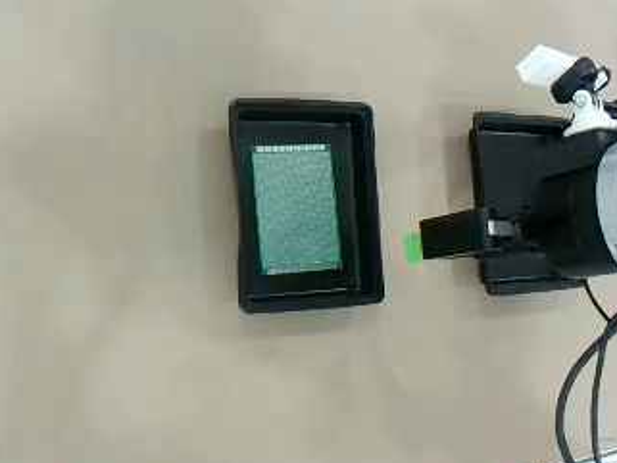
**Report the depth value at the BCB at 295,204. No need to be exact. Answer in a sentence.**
The scene depth at the BCB at 295,204 is 0.65m.

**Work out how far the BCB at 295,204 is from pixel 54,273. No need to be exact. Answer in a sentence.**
Measured point to point, the BCB at 295,204 and pixel 54,273 are 0.23m apart.

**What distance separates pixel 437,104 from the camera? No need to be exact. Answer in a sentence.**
The z-distance from the camera to pixel 437,104 is 0.71m.

